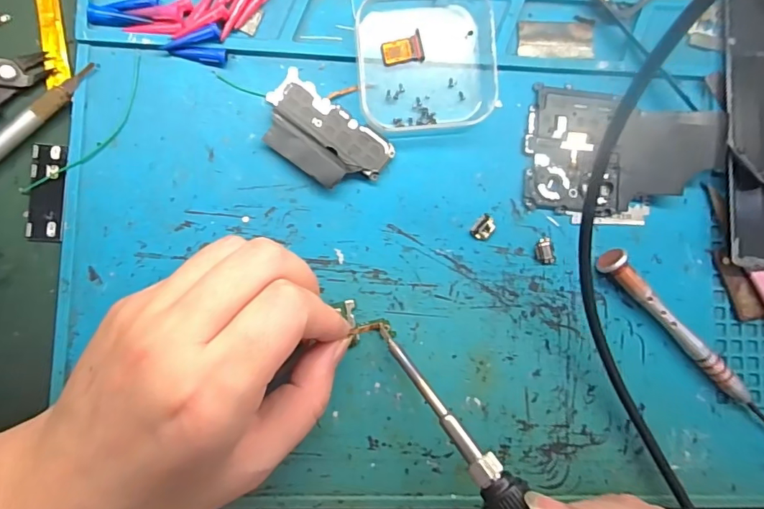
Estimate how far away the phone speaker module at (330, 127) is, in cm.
22.1
